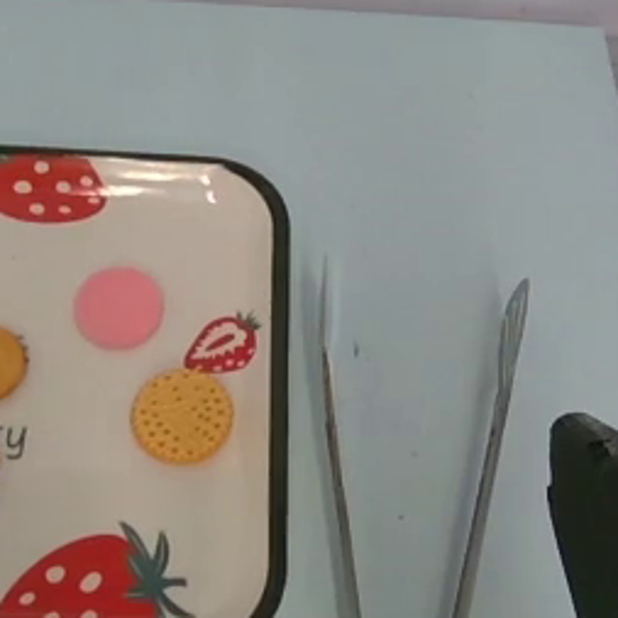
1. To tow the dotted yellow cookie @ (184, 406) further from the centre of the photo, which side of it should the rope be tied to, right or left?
left
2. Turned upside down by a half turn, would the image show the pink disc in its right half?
yes
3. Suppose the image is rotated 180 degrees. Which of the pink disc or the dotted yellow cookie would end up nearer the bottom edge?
the pink disc
